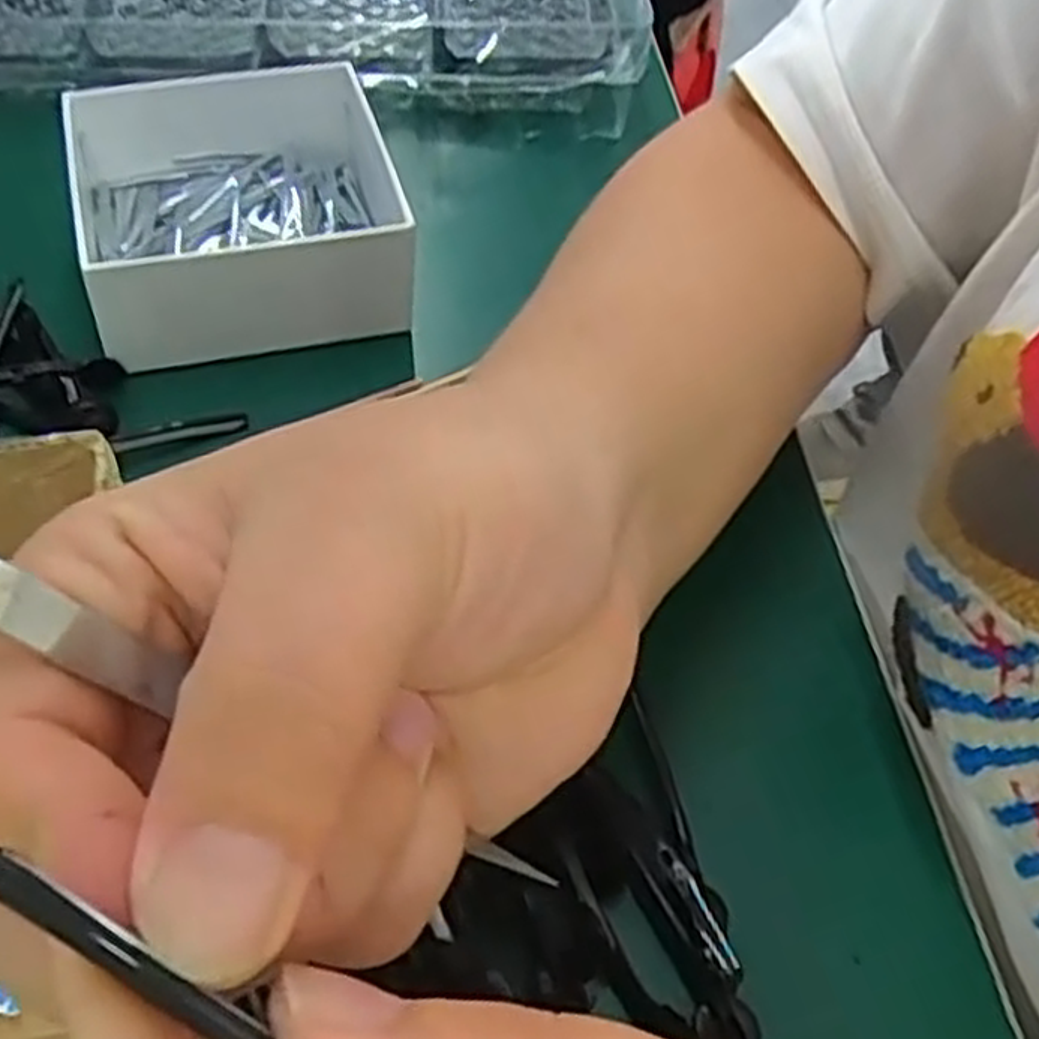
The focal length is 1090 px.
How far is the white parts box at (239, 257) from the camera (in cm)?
37.6
